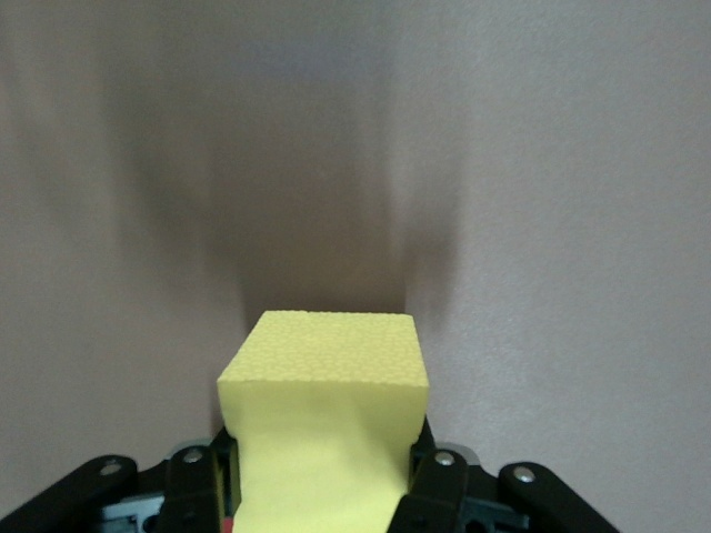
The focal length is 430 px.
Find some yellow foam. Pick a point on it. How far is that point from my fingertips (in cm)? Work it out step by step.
Where the fingertips would meet: at (331, 434), depth: about 16.4 cm
Yellow foam: at (322, 391), depth: about 11.7 cm
Forward = object depth - fingertip depth = 11.7 - 16.4 = -4.7 cm
Right of the fingertips: about 0.0 cm
Down from the fingertips: about -3.0 cm
Straight-line distance = sqrt(forward^2 + right^2 + down^2) = sqrt((-4.7)^2 + 0.0^2 + (-3.0)^2) = 5.6 cm
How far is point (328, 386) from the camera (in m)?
0.116
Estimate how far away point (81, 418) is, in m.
0.210
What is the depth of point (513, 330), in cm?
18.0
